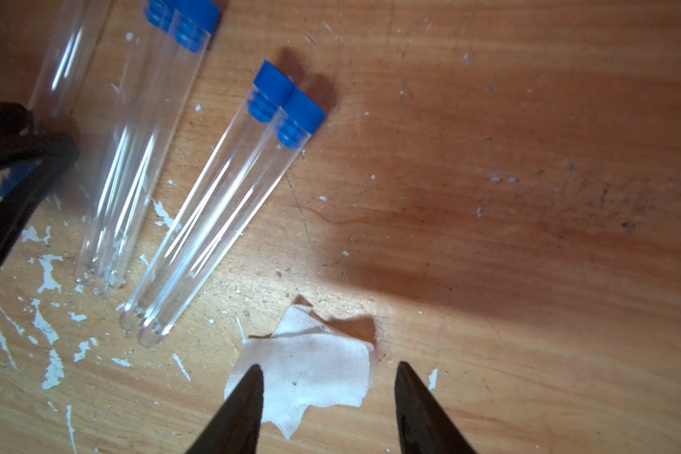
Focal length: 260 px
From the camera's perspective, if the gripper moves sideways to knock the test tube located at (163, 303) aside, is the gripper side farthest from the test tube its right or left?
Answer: right
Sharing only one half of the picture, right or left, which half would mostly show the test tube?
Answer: left
